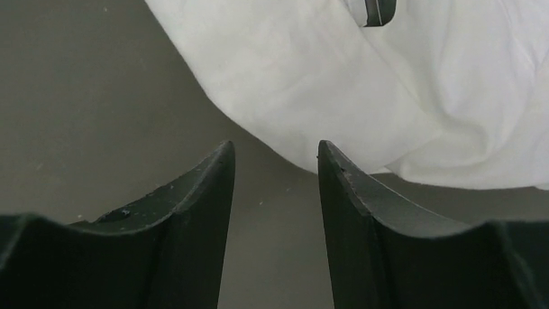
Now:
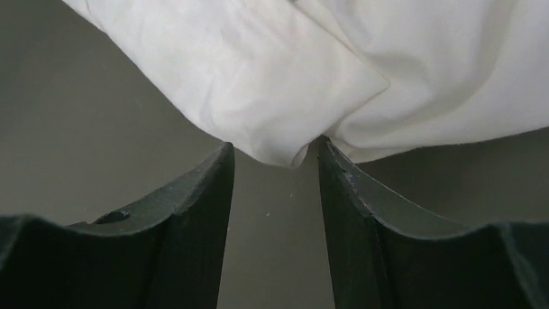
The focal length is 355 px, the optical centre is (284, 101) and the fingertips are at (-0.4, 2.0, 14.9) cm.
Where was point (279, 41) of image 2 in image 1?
[346, 63]
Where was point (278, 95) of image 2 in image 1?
[335, 114]
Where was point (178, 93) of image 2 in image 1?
[214, 76]
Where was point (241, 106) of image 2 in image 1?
[294, 113]
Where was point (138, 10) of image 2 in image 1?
out of view
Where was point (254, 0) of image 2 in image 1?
[327, 13]
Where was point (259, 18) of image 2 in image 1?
[329, 33]
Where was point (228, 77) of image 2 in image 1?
[285, 81]
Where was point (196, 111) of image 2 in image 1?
[230, 100]
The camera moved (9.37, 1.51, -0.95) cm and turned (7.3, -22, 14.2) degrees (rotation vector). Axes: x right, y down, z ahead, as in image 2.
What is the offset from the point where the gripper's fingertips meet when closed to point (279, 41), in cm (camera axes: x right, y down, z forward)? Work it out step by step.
Match in image 1: (346, 63)
Lens distortion: small
Without the rotation = (346, 63) rotated by (-7.3, 22, -14.2) degrees = (494, 71)
Disparity in x = 494 - 279 = 215 px
Pixels from centre = 494 - 284 = 210 px
Depth = (focal length · move right - pixels from centre · move ahead) / disparity = (355 · 9.37 - 210 · (-0.95)) / 215 = (3326.35 - (-199.5)) / 215 = 3525.85 / 215 = 16.4 cm
Right of the camera = (x - centre x) · depth / focal length = (279 - 284) · 16.4 / 355 = -0.2 cm
Down from the camera = (y - centre y) · depth / focal length = (41 - 101) · 16.4 / 355 = -2.8 cm
Offset = (right, down, depth) - fingertips = (-0.2, -2.8, 16.4) - (-0.4, 2.0, 14.9) = (0.2, -4.8, 1.5) cm
Between the fingers? no
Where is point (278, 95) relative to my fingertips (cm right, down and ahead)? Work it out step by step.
Match in image 1: (335, 114)
Lens distortion: small
Without the rotation = (335, 114) rotated by (-7.3, 22, -14.2) degrees = (499, 131)
Disparity in x = 499 - 278 = 221 px
Pixels from centre = 499 - 284 = 215 px
Depth = (focal length · move right - pixels from centre · move ahead) / disparity = (355 · 9.37 - 215 · (-0.95)) / 221 = (3326.35 - (-204.25)) / 221 = 3530.6 / 221 = 16.0 cm
Right of the camera = (x - centre x) · depth / focal length = (278 - 284) · 16.0 / 355 = -0.3 cm
Down from the camera = (y - centre y) · depth / focal length = (95 - 101) · 16.0 / 355 = -0.3 cm
Offset = (right, down, depth) - fingertips = (-0.3, -0.3, 16.0) - (-0.4, 2.0, 14.9) = (0.1, -2.3, 1.1) cm
Between the fingers? no
